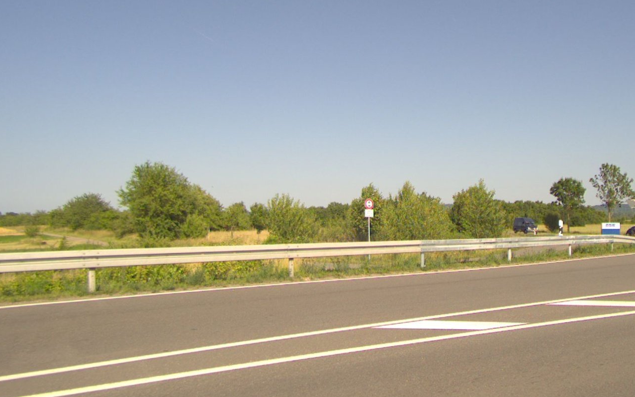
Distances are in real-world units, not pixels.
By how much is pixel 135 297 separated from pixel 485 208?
125 ft

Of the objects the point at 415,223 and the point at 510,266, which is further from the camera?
the point at 415,223

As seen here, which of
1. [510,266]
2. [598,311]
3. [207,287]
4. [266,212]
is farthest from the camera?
[266,212]

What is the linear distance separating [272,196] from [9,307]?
115 ft

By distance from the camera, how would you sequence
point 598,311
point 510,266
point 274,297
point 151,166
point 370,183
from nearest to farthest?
point 598,311 < point 274,297 < point 510,266 < point 370,183 < point 151,166

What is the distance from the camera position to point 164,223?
61010 mm

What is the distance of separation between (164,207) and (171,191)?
2.17 meters

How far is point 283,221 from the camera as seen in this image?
136 feet

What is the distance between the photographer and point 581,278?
10.7 meters

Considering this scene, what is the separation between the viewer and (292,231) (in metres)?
40.3

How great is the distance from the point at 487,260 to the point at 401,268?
3.42 metres

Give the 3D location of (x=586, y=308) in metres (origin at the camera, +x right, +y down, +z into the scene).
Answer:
(4.12, 1.62, 7.16)

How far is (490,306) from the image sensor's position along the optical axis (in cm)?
742

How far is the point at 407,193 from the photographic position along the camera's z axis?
151 ft

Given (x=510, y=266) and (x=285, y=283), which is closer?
(x=285, y=283)

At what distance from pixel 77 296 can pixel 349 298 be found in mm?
4441

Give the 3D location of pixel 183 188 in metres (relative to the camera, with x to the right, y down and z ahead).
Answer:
(-16.81, -1.17, 63.45)

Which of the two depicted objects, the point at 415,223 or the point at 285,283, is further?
the point at 415,223

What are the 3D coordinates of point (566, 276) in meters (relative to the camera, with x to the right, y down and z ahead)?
(5.81, 1.76, 10.94)

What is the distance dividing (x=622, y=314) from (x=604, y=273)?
5.52 metres

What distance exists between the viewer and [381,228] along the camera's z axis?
36707 mm

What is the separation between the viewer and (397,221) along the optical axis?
38616mm

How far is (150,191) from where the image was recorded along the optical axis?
61.4 meters
